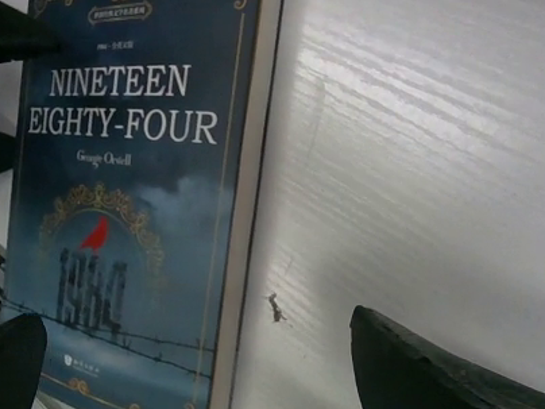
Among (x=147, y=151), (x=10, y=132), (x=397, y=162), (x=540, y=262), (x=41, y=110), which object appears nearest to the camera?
(x=540, y=262)

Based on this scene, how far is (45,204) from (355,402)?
17.5 centimetres

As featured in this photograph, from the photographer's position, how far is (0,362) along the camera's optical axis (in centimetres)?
11.0

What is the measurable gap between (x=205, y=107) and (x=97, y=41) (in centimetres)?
7.0

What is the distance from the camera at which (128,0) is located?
241 millimetres

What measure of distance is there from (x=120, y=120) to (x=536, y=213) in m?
0.170

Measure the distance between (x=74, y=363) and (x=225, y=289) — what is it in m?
0.092

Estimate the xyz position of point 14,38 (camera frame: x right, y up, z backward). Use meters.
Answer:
(-0.108, 0.070, -0.218)

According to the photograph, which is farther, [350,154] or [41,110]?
[41,110]

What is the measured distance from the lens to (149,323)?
0.749ft

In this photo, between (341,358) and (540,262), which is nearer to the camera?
(540,262)

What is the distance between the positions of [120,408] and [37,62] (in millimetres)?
177

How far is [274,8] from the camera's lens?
9.00 inches

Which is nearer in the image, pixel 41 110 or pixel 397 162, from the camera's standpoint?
pixel 397 162

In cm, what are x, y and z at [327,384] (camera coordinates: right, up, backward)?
(2.2, -7.3, -21.6)

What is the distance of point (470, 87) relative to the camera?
0.202m

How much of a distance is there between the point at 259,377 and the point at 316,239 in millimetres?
65

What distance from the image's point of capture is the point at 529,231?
0.626ft

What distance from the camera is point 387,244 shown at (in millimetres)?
210

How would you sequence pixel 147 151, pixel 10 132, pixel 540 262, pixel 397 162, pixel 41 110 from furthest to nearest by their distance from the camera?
pixel 10 132 → pixel 41 110 → pixel 147 151 → pixel 397 162 → pixel 540 262

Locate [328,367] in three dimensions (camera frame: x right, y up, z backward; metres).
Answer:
(0.023, -0.067, -0.216)

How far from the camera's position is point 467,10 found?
205 mm

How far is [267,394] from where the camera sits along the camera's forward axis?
0.742 feet
